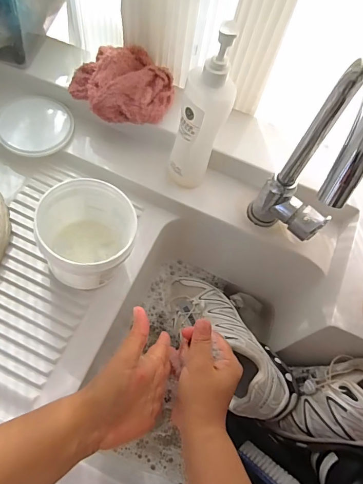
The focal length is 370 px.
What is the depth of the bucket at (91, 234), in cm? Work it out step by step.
Edge pixels: (85, 178), (85, 290)
Real size ≈ 14.7 cm
Apparent size = 290 − 178 = 112 px
Depth = focal length × real size ÷ apparent size = 370 × 14.7 ÷ 112 = 48.6 cm
